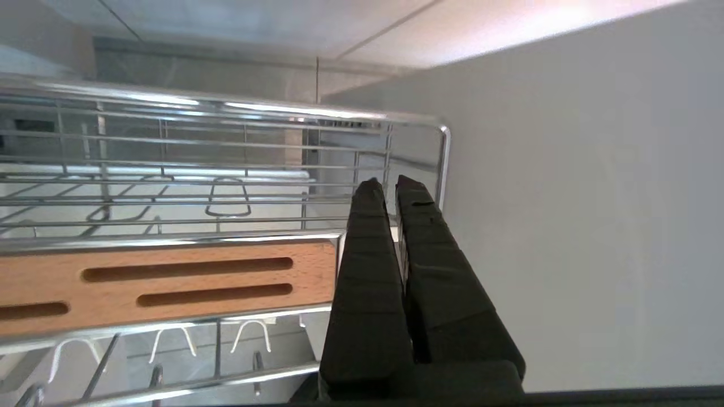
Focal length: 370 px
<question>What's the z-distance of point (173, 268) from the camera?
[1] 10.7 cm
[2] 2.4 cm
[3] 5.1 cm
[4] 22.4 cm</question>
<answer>4</answer>
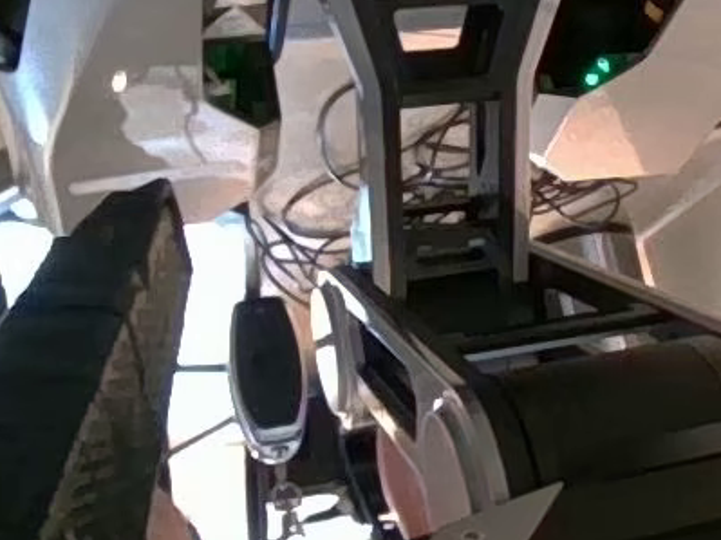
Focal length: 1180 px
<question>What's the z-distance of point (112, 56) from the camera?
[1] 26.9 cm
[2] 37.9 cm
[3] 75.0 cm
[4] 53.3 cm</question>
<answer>3</answer>
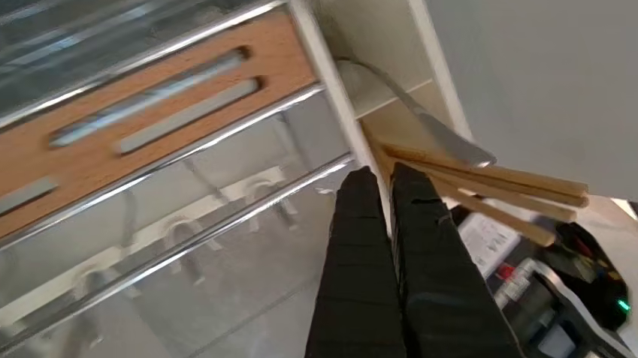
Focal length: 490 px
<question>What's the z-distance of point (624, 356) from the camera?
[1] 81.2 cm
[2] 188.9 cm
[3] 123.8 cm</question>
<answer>1</answer>
